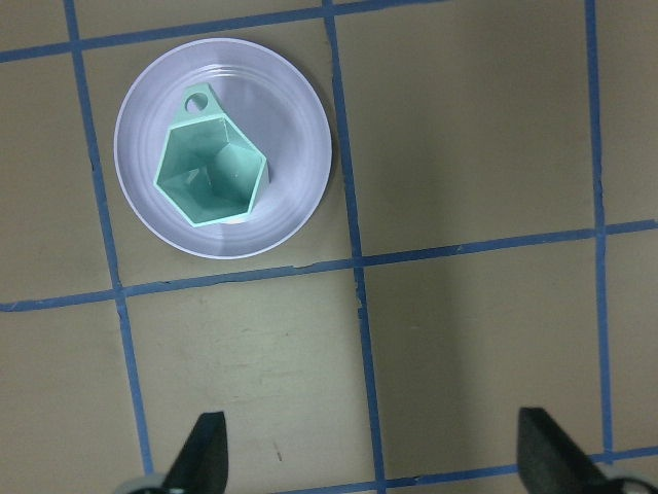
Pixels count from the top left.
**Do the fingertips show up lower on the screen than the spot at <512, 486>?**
No.

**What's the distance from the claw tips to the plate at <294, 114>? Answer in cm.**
34.8 centimeters.

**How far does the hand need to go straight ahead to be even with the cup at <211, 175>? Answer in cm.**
31.2 centimeters.

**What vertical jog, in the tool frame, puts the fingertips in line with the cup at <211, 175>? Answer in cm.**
9.4 centimeters up.

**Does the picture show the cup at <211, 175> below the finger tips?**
No.

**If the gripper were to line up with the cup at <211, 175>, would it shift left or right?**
Left.

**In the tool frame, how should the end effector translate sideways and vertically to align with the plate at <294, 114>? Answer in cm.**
5.0 centimeters left, then 15.0 centimeters up.

